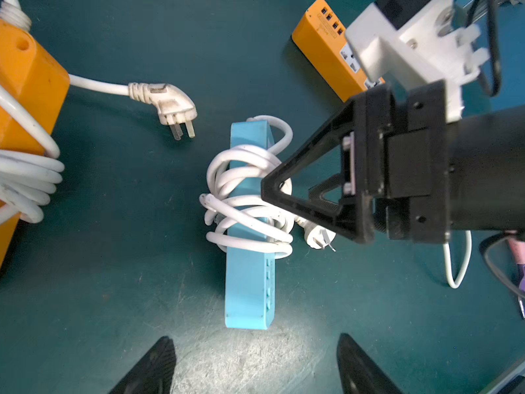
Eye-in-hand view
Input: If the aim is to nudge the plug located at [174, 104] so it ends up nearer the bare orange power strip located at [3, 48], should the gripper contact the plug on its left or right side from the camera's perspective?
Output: right
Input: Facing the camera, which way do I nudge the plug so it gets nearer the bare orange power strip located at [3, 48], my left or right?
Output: right
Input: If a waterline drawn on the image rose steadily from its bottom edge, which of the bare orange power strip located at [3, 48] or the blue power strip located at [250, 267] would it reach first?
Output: the blue power strip
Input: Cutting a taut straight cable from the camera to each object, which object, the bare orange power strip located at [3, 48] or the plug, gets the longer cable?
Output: the plug
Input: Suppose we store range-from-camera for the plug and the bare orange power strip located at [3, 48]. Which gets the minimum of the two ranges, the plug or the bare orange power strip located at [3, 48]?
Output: the bare orange power strip
